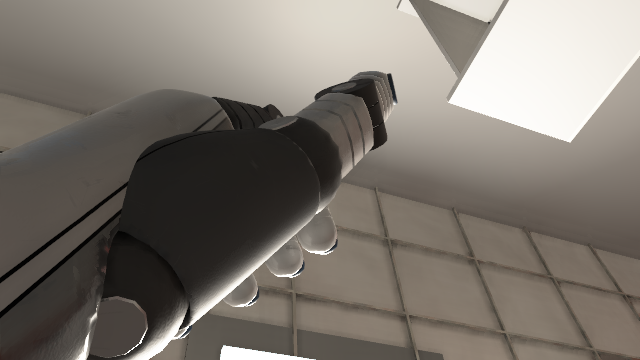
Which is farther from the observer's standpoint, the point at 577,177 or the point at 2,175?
the point at 577,177

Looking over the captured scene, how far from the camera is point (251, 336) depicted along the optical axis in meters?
2.12

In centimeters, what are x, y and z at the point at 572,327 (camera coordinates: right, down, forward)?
(155.3, 90.7, 301.8)

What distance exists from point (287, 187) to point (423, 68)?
286.4 centimetres

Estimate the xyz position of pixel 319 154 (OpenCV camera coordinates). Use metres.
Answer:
(0.000, -0.007, 0.142)

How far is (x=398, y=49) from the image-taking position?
276.8 cm

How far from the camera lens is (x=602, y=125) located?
3.18 metres

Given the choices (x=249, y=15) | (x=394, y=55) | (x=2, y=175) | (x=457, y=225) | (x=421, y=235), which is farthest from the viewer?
(x=457, y=225)

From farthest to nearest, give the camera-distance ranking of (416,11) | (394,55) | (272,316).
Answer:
(394,55) > (272,316) > (416,11)

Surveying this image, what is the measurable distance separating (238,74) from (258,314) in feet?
4.43

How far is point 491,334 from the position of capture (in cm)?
270.8

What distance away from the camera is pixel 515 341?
2735mm

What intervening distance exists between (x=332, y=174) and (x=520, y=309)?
317.2 cm

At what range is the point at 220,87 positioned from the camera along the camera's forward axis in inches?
111.97

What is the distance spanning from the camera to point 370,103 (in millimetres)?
182

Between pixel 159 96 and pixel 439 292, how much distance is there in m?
2.85

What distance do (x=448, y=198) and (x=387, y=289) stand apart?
3.520ft

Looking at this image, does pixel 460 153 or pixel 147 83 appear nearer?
pixel 147 83

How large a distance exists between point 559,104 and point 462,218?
1.98 meters

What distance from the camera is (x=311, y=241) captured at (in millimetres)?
233

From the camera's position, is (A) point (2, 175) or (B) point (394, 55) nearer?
(A) point (2, 175)

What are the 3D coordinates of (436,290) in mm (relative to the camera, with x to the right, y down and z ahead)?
(671, 636, 2825)

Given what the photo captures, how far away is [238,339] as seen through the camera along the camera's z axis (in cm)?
208.9
